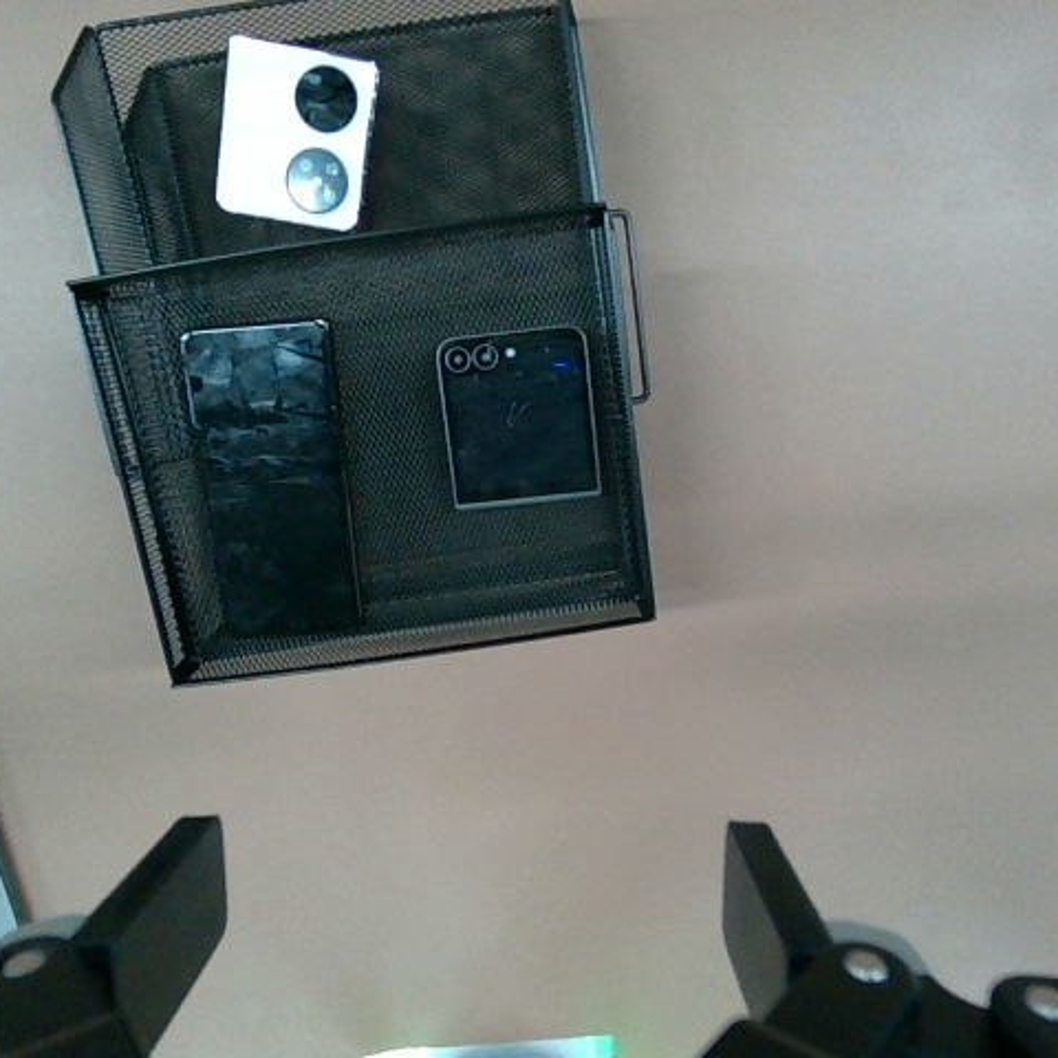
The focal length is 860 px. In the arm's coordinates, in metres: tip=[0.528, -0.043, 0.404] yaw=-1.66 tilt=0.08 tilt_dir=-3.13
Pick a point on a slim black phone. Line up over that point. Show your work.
Slim black phone: at (261, 380)
Going straight down, the gripper lands at: (509, 525)
Error right in the image ~ -0.115 m
Error up in the image ~ 0.085 m
Image right, in the arm's axes = (cos(yaw), sin(yaw)) = (cos(-1.66), sin(-1.66)) = (-0.089, -0.996)
Image up, in the arm's axes = (-sin(yaw), cos(yaw)) = (0.996, -0.089)
Move = error right * image right + error up * image up = -0.115 * (-0.089, -0.996) + 0.085 * (0.996, -0.089) = (0.095, 0.107) m
New position = tip + move = (0.528, -0.043) + (0.095, 0.107) = (0.623, 0.064) m
Distance to move = sqrt(0.095**2 + 0.107**2) = 0.143 m
Already lined up (within 0.02 m)? 0.143 >= 0.02, so no
